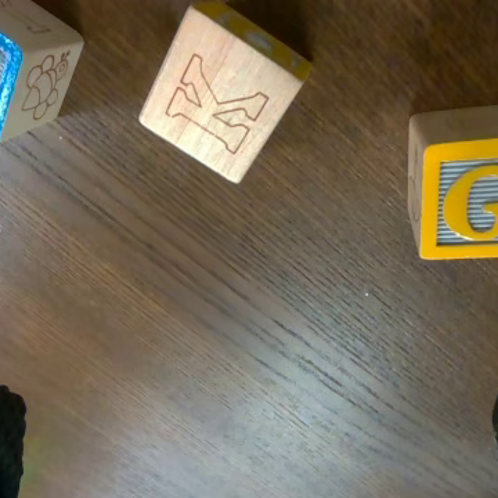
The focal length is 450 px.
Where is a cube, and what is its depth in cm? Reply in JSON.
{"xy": [489, 152], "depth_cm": 10.0}
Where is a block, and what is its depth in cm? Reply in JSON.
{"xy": [231, 78], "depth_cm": 10.4}
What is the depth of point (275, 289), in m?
0.17
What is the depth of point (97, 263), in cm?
17.5
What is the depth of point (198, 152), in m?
0.12
